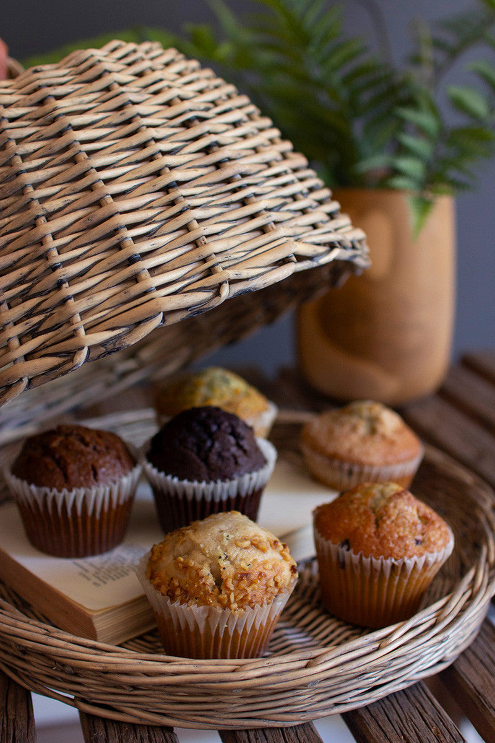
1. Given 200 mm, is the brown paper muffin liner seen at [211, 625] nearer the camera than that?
No
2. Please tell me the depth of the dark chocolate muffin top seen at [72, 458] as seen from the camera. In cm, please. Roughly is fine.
About 54 cm
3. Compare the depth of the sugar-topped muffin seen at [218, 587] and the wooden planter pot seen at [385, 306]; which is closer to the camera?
The sugar-topped muffin
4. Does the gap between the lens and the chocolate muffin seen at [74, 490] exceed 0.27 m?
Yes
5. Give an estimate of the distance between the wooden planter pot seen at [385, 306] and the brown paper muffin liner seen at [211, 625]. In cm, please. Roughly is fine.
About 35 cm
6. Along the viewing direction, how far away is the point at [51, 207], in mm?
About 445 mm
